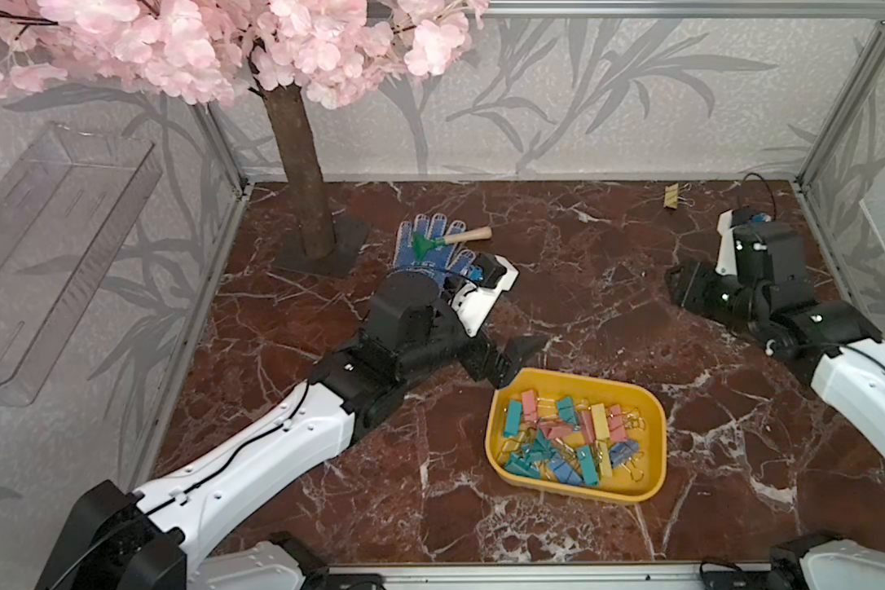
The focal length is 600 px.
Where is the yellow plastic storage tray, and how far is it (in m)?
(592, 433), 0.873 m
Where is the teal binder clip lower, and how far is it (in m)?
(513, 416), 0.889 m
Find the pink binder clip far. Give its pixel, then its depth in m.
(617, 412), 0.884 m
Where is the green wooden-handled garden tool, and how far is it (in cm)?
(423, 244), 112.0 cm
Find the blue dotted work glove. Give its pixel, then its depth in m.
(449, 254), 1.111 m
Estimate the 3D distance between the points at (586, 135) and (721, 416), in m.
0.58
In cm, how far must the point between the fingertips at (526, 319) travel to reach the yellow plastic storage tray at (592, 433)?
23.1
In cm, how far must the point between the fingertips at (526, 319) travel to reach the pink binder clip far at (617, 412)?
23.6
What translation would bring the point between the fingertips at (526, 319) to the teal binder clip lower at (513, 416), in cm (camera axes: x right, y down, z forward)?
-1.2, 16.1, 11.7
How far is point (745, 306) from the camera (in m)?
0.66
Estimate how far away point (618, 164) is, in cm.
125.7
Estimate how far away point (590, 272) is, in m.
1.09
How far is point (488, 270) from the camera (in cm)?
65.8
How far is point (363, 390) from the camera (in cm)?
58.5
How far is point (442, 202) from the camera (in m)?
1.20
